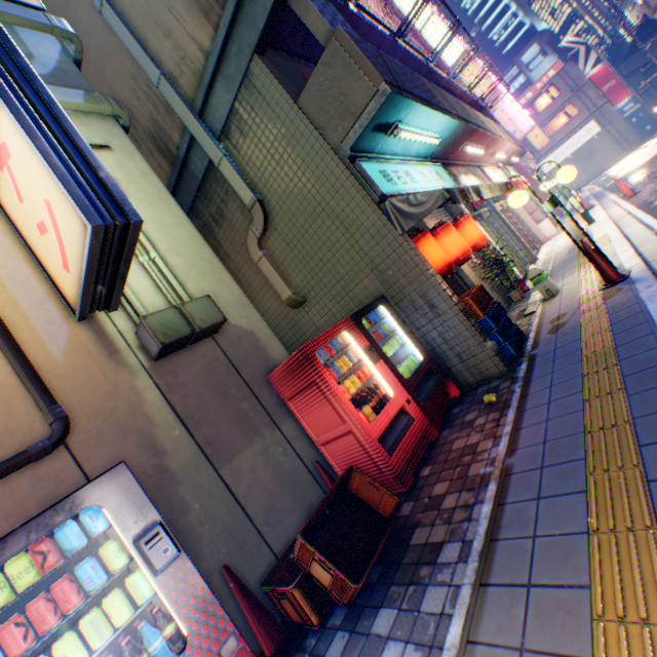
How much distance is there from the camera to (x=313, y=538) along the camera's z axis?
316 centimetres

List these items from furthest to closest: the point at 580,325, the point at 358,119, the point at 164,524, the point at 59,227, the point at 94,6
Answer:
1. the point at 94,6
2. the point at 358,119
3. the point at 580,325
4. the point at 59,227
5. the point at 164,524

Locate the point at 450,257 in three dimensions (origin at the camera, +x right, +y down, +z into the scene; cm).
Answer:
(248, -145, 670)

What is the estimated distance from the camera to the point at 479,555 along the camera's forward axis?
92.4 inches

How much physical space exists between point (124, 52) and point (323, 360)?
8.30 m

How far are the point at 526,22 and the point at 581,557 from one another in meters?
83.1

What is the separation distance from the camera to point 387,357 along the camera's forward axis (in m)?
4.76

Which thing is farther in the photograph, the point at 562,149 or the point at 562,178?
the point at 562,149

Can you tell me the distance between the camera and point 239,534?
3.38 m

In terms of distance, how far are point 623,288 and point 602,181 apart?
3191cm

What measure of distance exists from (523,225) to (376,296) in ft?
43.1

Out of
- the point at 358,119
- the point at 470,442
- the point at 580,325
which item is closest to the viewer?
the point at 470,442

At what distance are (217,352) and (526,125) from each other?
86.4ft

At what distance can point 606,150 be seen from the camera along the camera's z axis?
36594 millimetres

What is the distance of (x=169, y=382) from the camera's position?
374 cm

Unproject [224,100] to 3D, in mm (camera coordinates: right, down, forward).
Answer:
(-1925, -4221, 6070)

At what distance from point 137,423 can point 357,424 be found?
92.3 inches

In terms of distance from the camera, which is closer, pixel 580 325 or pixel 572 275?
pixel 580 325

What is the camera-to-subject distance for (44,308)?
338 centimetres

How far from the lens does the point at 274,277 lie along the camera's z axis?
6.67 m

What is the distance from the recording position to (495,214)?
477 inches

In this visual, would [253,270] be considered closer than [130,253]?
No

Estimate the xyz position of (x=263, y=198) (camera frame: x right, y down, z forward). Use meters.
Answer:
(-1.28, -2.54, 6.43)
